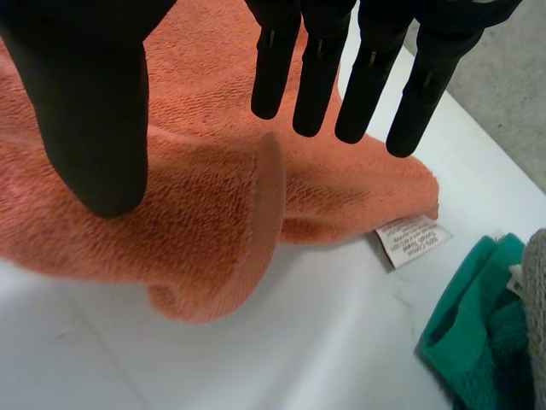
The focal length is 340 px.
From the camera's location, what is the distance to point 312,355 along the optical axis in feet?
0.585

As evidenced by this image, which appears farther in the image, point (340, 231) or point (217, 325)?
point (340, 231)

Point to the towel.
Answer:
(196, 213)

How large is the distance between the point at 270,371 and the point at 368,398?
5.9 cm

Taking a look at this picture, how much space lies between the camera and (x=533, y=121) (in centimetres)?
45.3

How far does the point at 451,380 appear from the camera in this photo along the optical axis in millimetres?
191

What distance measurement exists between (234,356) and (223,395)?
0.018 metres

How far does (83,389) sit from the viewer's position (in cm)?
13.1

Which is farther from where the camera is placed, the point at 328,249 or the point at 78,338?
the point at 328,249

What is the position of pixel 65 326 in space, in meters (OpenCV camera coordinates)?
(-0.085, 0.052, 0.138)

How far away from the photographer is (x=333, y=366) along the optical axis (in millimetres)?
181

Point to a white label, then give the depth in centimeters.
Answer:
[412,241], 26.8 centimeters

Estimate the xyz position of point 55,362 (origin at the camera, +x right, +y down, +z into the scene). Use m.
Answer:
(-0.084, 0.063, 0.131)

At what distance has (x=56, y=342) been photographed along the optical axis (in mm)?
134

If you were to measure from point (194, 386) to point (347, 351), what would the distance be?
8.7 cm

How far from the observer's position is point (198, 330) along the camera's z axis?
0.161 meters

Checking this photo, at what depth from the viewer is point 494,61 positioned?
0.452 meters

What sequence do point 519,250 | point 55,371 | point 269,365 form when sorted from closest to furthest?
point 55,371 → point 269,365 → point 519,250

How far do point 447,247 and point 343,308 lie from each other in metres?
0.139
